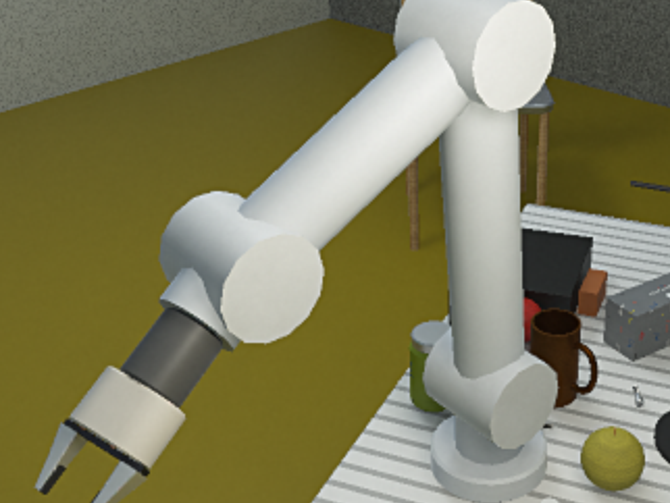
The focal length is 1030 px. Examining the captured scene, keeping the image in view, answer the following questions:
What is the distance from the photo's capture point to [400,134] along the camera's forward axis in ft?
3.14

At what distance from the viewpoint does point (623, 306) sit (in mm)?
1421

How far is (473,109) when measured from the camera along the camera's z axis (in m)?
0.99

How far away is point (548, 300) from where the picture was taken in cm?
150.3

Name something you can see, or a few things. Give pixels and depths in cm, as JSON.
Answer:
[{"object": "box", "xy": [654, 314], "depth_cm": 141.5}]

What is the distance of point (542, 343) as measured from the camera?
4.327 feet

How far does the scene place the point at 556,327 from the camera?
1370 mm

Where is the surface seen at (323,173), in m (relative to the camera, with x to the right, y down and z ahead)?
(-0.010, -0.072, 0.953)

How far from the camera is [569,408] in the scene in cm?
135.4

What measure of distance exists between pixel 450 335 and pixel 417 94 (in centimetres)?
36.5

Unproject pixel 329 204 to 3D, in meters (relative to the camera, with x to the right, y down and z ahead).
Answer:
(-0.005, -0.044, 0.957)

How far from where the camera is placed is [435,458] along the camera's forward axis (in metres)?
1.24
